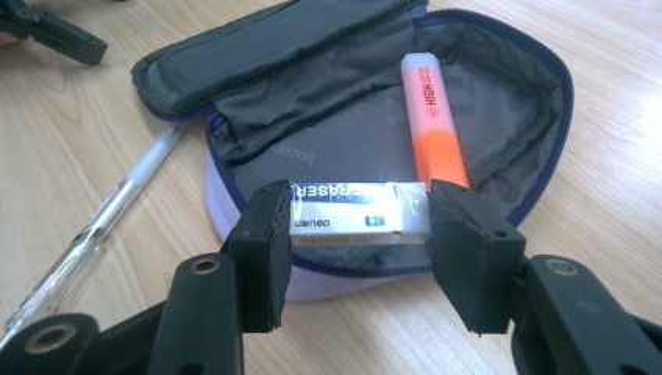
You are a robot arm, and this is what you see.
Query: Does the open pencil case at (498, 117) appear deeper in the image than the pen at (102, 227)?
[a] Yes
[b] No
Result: [a]
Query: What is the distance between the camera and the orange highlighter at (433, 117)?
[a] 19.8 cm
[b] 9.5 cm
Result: [a]
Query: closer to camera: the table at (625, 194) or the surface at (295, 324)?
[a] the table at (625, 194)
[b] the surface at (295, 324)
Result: [b]
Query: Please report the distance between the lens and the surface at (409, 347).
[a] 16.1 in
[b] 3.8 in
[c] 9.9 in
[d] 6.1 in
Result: [d]
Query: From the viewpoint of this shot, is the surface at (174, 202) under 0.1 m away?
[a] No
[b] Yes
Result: [a]
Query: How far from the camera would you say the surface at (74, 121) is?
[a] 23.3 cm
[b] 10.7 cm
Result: [a]
